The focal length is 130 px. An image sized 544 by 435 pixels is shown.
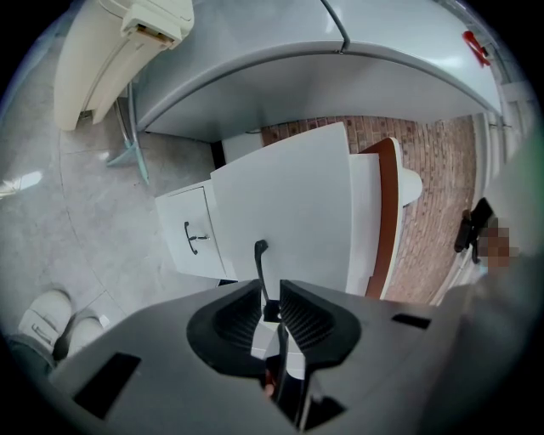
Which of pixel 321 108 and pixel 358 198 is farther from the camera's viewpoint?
pixel 321 108

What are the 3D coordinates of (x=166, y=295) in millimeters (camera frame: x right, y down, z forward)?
(-417, 314, 365)

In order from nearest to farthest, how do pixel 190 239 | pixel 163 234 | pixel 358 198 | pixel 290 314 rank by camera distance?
pixel 290 314 → pixel 358 198 → pixel 190 239 → pixel 163 234

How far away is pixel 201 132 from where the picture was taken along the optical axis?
1.814ft

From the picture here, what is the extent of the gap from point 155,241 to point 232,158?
2.170 feet

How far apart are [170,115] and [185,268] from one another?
57.6cm

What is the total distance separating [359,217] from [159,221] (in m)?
0.66

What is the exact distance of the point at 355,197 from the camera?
265 mm

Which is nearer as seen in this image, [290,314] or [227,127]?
[290,314]

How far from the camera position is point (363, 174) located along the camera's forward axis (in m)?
0.25

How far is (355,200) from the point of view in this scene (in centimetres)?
26.7

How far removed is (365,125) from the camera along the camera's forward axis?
2.026 feet

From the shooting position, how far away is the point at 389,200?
22.4 cm

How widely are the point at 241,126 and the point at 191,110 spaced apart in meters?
0.32

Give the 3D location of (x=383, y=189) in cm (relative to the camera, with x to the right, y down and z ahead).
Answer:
(25.7, -6.0, 24.1)

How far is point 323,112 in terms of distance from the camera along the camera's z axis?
0.55m

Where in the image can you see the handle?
[259,264]

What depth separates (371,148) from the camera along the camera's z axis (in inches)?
10.15
